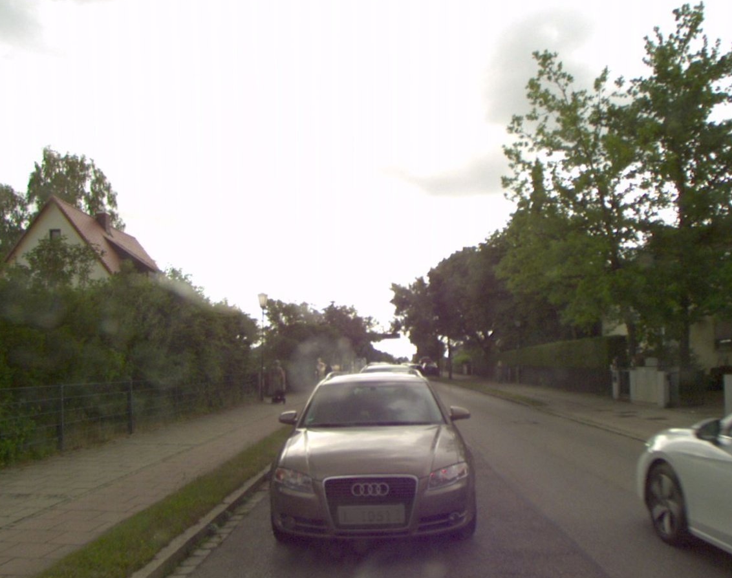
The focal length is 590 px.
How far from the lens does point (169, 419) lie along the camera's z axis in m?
13.6

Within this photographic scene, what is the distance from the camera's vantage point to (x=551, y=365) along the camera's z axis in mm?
29543

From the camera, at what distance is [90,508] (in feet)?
20.6

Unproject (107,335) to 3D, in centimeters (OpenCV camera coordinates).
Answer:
(-564, 107, 1307)

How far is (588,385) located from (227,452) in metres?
17.9

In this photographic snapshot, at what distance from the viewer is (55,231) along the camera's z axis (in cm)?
2935

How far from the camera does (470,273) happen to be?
56.0m

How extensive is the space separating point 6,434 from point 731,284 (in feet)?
59.5

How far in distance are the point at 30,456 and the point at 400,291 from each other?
5414 centimetres

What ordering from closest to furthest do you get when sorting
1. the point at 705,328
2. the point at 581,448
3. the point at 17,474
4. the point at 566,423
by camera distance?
the point at 17,474 → the point at 581,448 → the point at 566,423 → the point at 705,328

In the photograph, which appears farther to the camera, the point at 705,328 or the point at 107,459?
the point at 705,328

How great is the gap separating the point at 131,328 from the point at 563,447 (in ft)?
32.4

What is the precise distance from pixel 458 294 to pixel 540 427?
117 feet

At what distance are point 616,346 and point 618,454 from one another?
1246 centimetres

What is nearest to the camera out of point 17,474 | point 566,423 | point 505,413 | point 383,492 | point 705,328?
point 383,492

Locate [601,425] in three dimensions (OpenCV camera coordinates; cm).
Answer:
(588, 340, 1408)

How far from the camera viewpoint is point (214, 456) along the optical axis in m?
9.82

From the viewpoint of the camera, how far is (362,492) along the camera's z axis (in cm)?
411

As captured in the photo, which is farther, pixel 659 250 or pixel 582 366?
pixel 582 366

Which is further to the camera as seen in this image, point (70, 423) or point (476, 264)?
point (476, 264)

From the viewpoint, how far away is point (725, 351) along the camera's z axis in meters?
22.0

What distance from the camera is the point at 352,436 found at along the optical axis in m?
6.50

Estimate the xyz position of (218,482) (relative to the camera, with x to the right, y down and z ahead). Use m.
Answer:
(-1.91, 2.55, 7.48)
